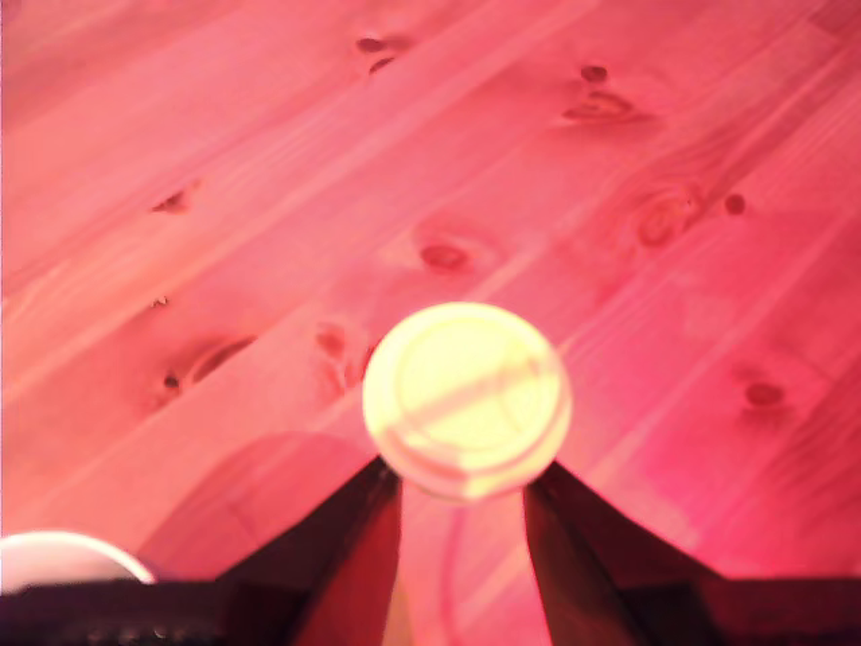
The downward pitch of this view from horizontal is 63 deg.
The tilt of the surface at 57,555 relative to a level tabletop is 82 deg.
